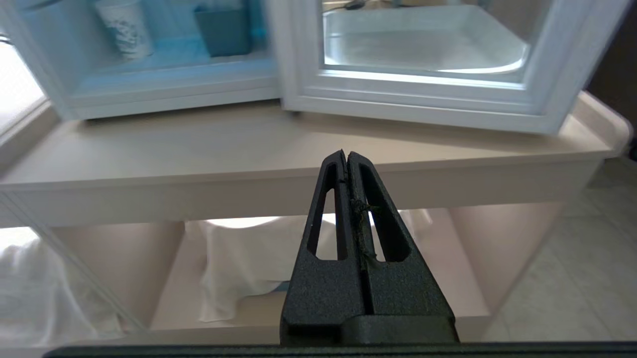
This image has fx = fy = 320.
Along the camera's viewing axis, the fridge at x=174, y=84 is 50.5 centimetres out.
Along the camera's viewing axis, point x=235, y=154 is 45.0 centimetres out.
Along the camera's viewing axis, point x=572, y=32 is 34.3 centimetres out.
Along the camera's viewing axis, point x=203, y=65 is 54.0 centimetres out.
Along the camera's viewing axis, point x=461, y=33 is 72.3 centimetres out.
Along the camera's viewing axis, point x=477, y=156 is 42.1 centimetres out.
